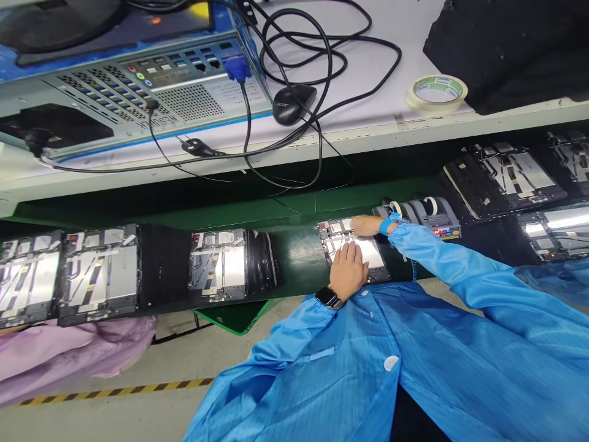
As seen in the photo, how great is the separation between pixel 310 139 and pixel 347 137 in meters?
0.065

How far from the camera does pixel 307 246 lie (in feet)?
2.419

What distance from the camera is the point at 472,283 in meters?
0.258

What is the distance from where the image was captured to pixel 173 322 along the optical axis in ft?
5.291

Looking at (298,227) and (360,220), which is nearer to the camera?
(360,220)

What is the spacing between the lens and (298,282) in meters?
0.715

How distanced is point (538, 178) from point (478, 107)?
1.077 ft

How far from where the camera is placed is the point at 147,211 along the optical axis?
1.048 metres

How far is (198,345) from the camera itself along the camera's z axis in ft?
5.131

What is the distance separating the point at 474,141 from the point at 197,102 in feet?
2.052

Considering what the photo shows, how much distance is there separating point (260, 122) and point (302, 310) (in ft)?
1.628

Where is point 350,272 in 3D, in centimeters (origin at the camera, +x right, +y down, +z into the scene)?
(13.0, 15.8, 42.6)

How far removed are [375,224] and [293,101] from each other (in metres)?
0.336

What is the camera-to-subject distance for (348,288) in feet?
1.331

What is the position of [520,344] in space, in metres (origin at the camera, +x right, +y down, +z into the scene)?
(0.240, 0.177, 0.156)

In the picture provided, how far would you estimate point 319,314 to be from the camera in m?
0.381

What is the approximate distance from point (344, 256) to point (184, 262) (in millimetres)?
431

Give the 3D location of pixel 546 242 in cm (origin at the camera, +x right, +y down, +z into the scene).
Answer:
(57.2, 6.7, 32.4)

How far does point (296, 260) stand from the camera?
2.392 feet
